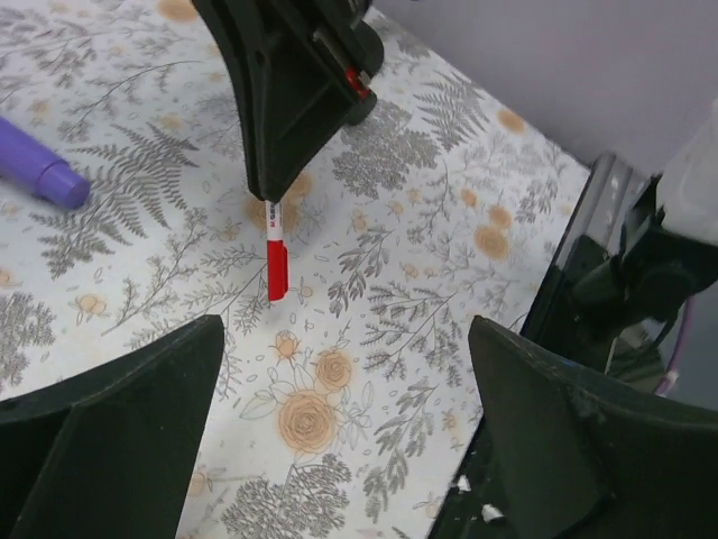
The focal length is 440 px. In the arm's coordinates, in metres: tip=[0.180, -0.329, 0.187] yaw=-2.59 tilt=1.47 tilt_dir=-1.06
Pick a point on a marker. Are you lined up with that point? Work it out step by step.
Marker: at (28, 163)
Spot straight below the gripper: (261, 437)
Gap right in the image ≈ -0.179 m
Gap up in the image ≈ 0.151 m
Image right, in the arm's axes = (cos(yaw), sin(yaw)) = (cos(-2.59), sin(-2.59)) = (-0.852, -0.524)
Image up, in the arm's axes = (-sin(yaw), cos(yaw)) = (0.524, -0.852)
Move = gap right * image right + gap up * image up = -0.179 * (-0.852, -0.524) + 0.151 * (0.524, -0.852) = (0.232, -0.035) m
New position = tip + move = (0.180, -0.329) + (0.232, -0.035) = (0.412, -0.364) m
Distance to move = sqrt(0.232^2 + (-0.035)^2) = 0.235 m
Lined up (within 0.02 m)? 0.235 >= 0.02, so no
